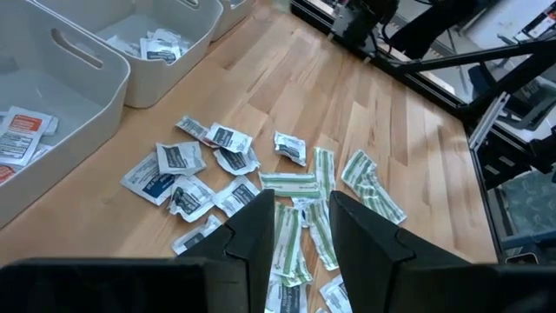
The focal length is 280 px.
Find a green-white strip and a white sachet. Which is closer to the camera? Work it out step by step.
Green-white strip: at (360, 178), depth ≈ 43.4 cm
White sachet: at (180, 156), depth ≈ 32.4 cm
Comparison: 32.4 < 43.4
Answer: white sachet
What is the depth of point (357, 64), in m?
0.672
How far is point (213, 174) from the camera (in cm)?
33.4
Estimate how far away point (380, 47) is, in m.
0.725
